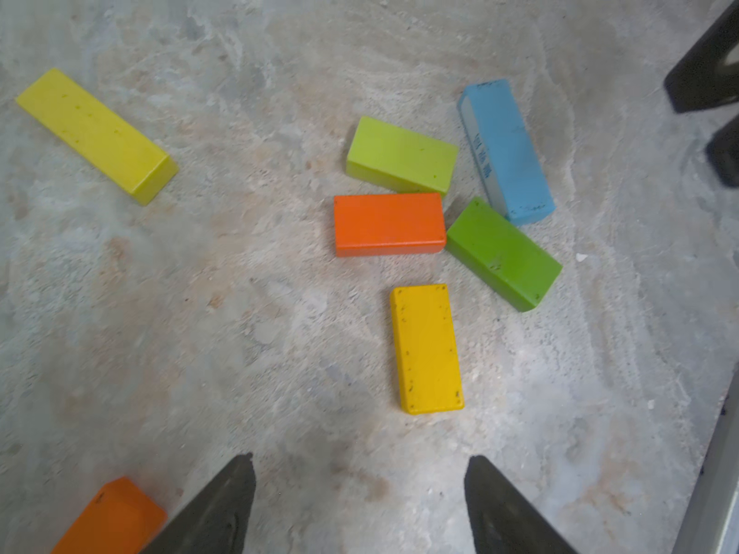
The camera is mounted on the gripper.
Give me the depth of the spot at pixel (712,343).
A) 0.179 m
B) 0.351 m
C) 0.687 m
A
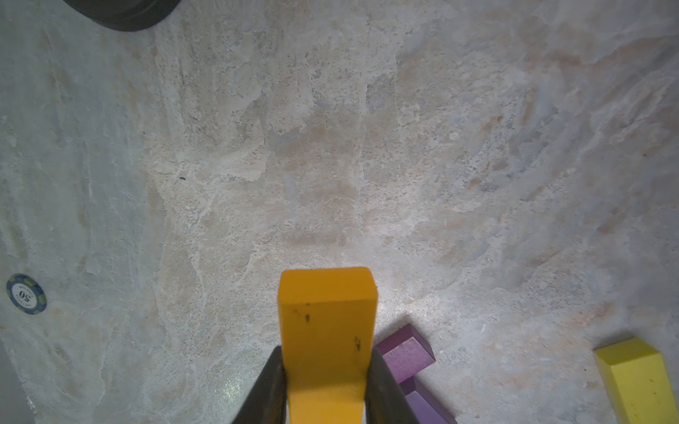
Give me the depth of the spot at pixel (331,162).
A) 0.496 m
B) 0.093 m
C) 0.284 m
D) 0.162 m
D
